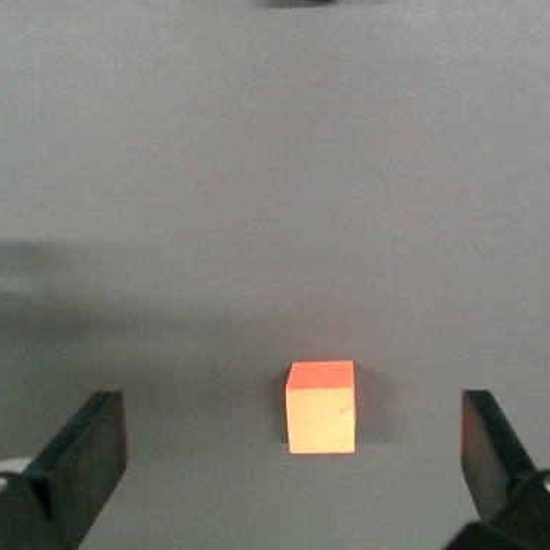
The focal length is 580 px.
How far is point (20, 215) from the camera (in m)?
0.573
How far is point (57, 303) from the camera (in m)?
0.582
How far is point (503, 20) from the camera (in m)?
0.518
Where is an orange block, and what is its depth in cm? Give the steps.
Position in the image: (320, 387)
Opposite edges: (320, 362), (320, 452)
Size in pixels = 452 - 362 = 90 px
Actual size ≈ 8.2 cm
Depth = focal length * actual size / size in pixels = 580 * 8.2 / 90 = 52.8 cm
